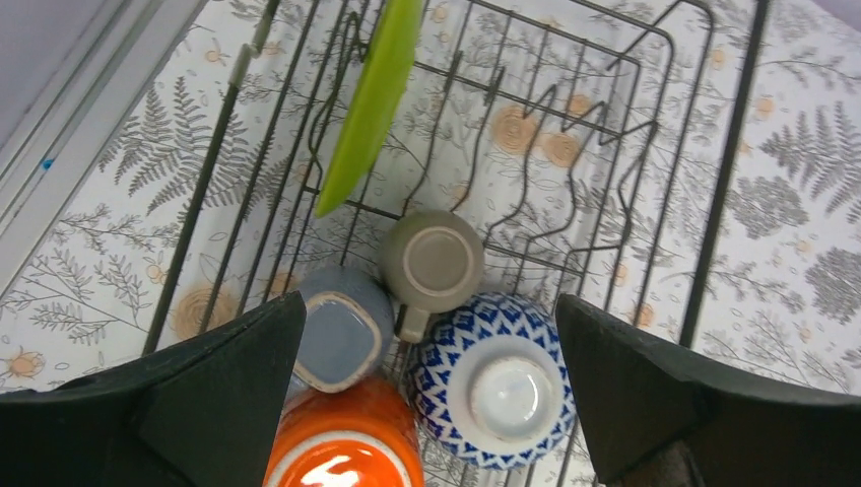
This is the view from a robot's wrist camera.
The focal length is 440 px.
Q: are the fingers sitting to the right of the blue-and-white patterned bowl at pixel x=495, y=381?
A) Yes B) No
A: B) No
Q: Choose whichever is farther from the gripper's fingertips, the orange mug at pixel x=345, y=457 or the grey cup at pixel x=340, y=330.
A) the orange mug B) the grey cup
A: A) the orange mug
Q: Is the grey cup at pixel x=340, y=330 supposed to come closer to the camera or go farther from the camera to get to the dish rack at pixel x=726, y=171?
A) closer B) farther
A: B) farther
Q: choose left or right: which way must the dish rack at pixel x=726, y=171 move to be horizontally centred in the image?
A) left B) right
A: A) left
